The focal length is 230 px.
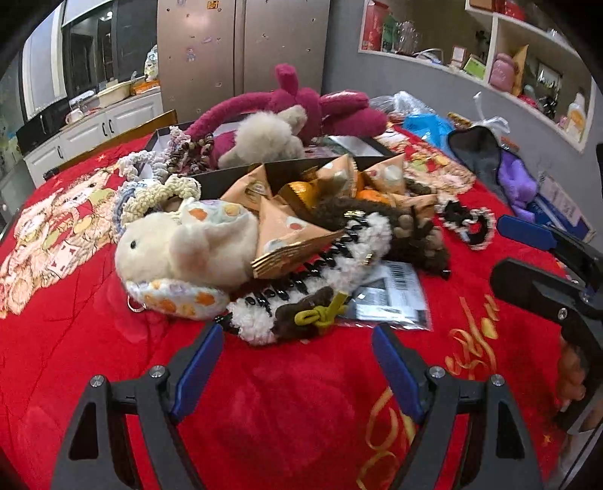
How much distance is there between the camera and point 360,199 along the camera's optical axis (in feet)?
0.574

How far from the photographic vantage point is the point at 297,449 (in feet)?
0.301

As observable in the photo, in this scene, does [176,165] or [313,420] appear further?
[176,165]

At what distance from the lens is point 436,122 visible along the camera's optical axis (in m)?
0.357

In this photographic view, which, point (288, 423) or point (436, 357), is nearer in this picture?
point (288, 423)

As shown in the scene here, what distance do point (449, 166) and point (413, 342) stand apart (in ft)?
1.135

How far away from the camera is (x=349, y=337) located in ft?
0.449

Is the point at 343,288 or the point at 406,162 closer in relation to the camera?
the point at 343,288

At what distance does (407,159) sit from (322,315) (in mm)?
335

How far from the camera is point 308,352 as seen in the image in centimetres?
13.0

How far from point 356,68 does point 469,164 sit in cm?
94.2

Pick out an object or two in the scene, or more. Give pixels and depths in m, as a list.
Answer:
- magenta plush toy (297, 101): 0.254 m
- red blanket (286, 407): 0.108 m
- cream plush rabbit (181, 248): 0.109 m
- dark box (217, 181): 0.189 m

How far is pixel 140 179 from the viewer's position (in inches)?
7.50

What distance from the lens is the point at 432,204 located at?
0.177 metres

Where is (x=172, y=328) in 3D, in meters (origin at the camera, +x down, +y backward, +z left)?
(0.045, -0.133, 0.083)

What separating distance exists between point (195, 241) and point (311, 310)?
0.073 metres

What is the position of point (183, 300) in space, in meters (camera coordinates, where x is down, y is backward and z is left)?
(0.024, -0.124, 0.067)

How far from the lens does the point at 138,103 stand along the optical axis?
3.281ft
